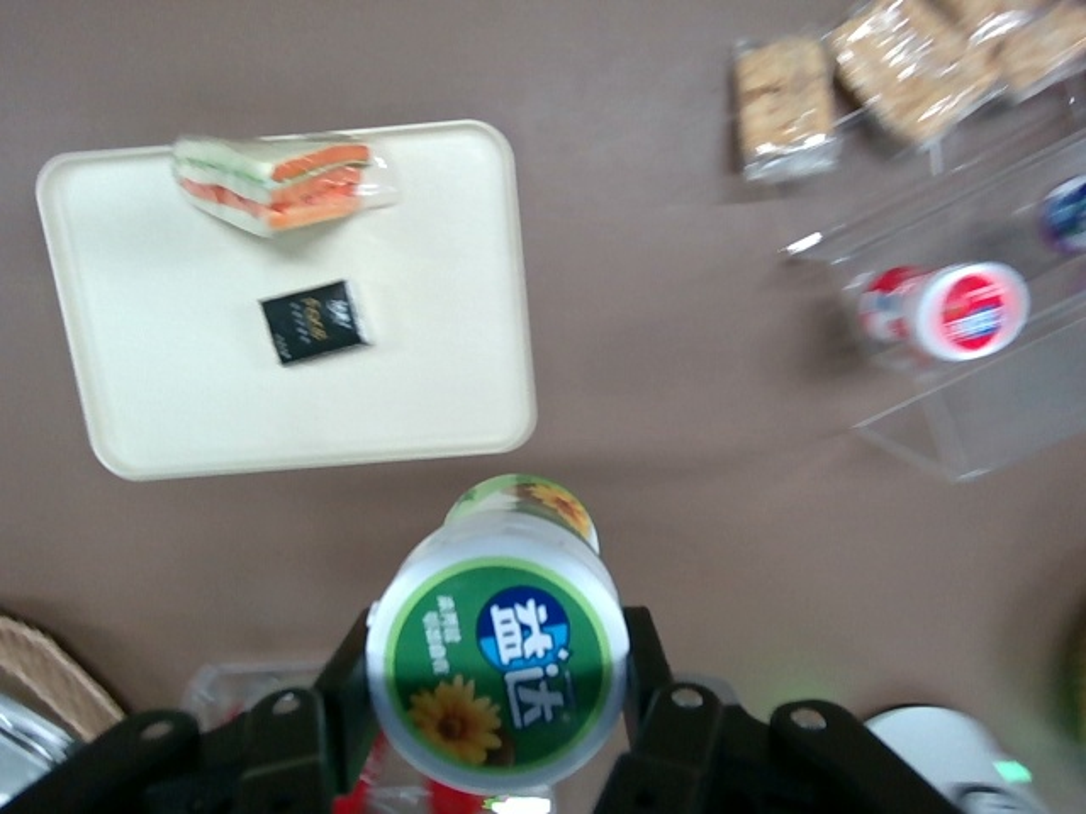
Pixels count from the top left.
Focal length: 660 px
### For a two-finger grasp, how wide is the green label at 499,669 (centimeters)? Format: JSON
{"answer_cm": 4.3}

